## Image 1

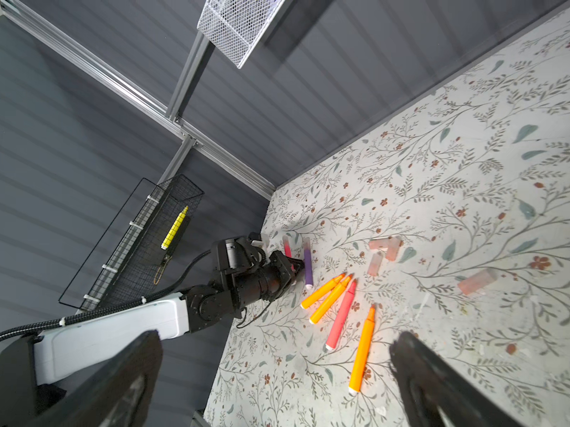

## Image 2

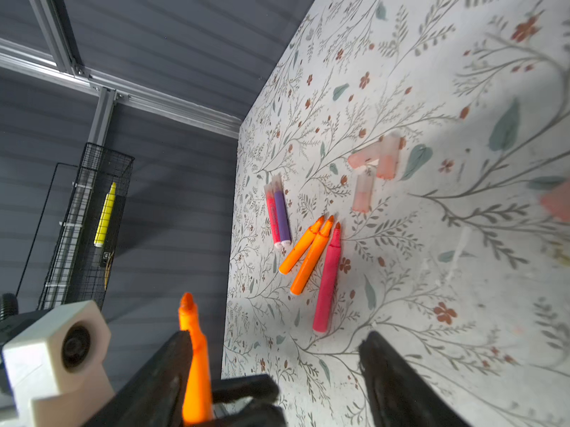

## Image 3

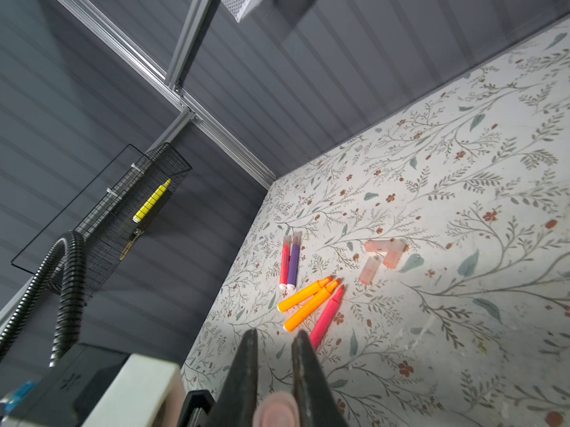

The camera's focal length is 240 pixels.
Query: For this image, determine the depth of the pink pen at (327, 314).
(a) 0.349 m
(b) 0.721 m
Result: (a) 0.349 m
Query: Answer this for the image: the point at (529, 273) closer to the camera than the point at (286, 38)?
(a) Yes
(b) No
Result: (a) Yes
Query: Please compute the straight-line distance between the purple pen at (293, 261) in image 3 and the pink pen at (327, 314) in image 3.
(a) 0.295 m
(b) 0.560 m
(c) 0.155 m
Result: (c) 0.155 m
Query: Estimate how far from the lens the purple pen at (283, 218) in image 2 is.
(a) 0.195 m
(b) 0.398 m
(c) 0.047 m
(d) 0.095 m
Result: (b) 0.398 m
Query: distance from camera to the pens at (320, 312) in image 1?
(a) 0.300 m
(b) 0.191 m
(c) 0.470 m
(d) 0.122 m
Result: (c) 0.470 m
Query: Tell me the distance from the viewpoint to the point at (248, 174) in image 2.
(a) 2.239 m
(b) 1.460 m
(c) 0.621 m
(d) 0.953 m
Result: (c) 0.621 m
